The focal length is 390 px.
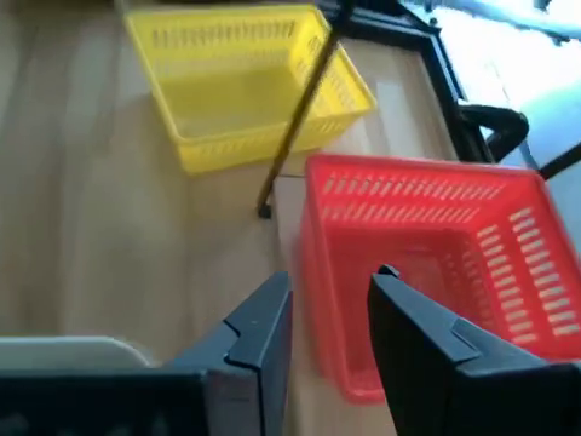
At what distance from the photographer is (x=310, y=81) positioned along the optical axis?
0.593 ft

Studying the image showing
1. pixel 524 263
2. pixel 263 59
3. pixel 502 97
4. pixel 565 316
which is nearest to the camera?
pixel 565 316

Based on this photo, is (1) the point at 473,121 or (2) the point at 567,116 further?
(2) the point at 567,116

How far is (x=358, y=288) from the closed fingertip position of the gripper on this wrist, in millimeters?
159

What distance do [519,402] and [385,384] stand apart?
4.8cm

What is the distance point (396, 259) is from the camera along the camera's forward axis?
278mm

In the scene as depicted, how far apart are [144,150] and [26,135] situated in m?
0.076

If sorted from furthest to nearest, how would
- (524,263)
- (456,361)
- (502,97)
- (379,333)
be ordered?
(502,97) → (524,263) → (379,333) → (456,361)

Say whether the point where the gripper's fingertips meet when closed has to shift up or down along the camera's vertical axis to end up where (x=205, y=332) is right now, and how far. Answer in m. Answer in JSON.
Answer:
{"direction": "down", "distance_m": 0.051}

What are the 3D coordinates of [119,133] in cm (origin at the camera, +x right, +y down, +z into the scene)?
(-12.5, -6.1, 28.8)

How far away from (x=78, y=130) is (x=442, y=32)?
40.1 centimetres

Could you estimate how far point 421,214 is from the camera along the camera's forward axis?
0.886 feet

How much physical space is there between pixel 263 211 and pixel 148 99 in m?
0.128

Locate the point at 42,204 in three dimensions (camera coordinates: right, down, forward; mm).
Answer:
(-156, -9, 248)

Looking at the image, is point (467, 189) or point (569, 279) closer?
point (569, 279)

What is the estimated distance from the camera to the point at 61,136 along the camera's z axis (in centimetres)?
27.3

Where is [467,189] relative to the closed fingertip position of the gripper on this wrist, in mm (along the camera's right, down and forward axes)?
(101, -37, 141)

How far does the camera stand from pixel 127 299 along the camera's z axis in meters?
0.237

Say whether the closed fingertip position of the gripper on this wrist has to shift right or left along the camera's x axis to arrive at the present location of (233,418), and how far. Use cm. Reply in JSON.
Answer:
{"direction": "left", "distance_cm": 1.8}

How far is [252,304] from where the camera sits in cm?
8.2

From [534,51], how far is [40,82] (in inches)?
113.61

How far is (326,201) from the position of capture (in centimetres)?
24.2

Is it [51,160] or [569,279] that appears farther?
[51,160]

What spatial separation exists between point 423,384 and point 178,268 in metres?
0.208

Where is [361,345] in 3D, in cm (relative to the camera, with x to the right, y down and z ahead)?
(4.4, 8.0, 24.5)

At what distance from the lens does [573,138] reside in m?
2.085

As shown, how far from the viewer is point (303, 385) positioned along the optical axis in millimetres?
209
